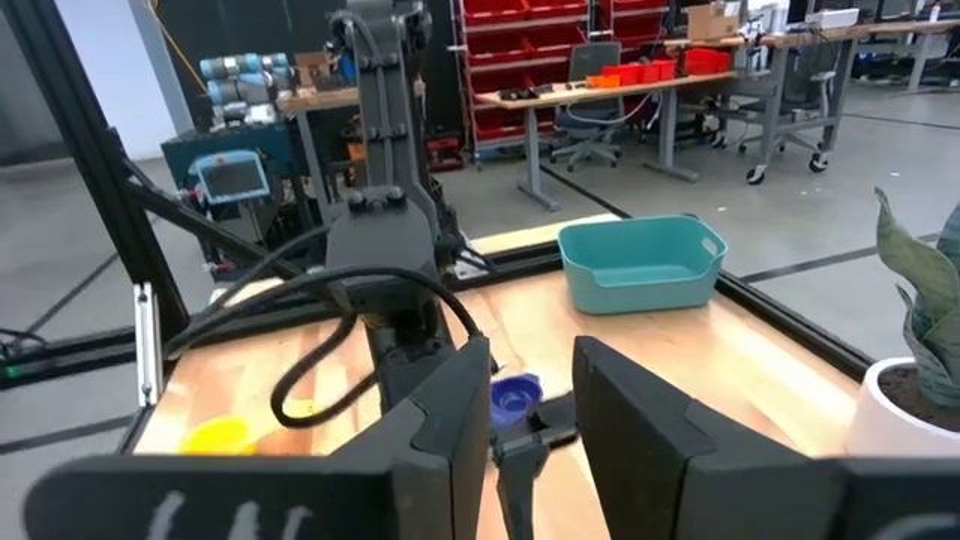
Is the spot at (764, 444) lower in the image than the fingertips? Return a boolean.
True.
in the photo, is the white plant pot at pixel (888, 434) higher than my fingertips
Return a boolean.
False.
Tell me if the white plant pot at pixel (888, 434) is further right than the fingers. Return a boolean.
True
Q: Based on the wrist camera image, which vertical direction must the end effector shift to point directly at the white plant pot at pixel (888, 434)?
Down.
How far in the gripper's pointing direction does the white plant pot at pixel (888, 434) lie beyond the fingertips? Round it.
Approx. 0.20 meters.
